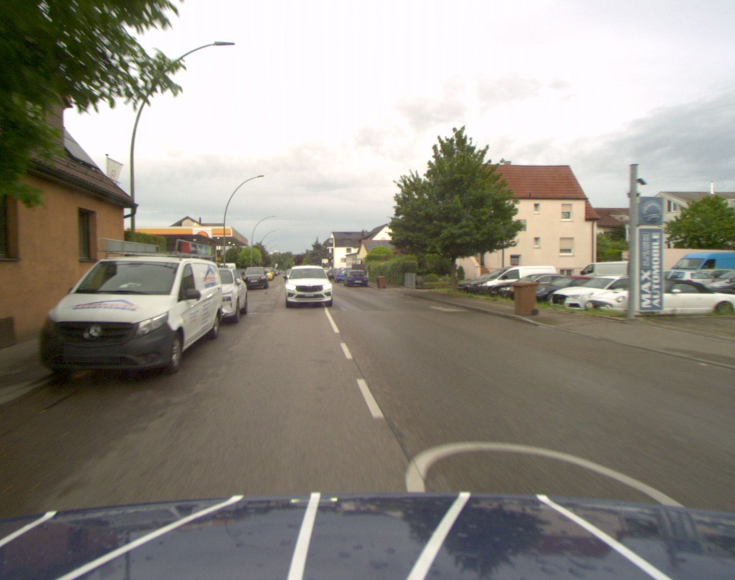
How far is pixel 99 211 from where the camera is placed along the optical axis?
12099 millimetres

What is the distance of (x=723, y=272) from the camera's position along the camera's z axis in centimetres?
2790

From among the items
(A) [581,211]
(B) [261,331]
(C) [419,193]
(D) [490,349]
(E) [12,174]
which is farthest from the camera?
(A) [581,211]

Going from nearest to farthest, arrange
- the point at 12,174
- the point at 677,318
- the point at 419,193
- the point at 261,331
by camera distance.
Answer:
the point at 12,174 < the point at 261,331 < the point at 677,318 < the point at 419,193

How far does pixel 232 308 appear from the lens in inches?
480

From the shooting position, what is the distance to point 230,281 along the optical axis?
44.9ft

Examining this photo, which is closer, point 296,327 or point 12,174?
point 12,174

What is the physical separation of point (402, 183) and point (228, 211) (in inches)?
717

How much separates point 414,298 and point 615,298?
34.8 feet

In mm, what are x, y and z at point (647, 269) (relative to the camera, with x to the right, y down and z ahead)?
(8090, -654, 14078)

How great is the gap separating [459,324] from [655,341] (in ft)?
15.3

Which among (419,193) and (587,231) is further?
(587,231)

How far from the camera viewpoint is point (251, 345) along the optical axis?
9.60 meters

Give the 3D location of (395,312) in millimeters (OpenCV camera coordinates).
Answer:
(957, 830, 17343)

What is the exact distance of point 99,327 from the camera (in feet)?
18.4

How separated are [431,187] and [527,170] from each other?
19.6 metres

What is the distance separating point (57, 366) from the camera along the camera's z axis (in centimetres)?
537

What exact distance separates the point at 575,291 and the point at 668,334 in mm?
6465

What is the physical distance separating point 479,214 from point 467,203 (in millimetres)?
918

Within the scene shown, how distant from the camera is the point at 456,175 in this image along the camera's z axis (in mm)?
23511

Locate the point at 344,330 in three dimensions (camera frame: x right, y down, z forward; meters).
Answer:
(-0.68, 1.06, 11.77)

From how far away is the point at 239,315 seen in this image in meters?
13.0

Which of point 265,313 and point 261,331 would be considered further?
point 265,313
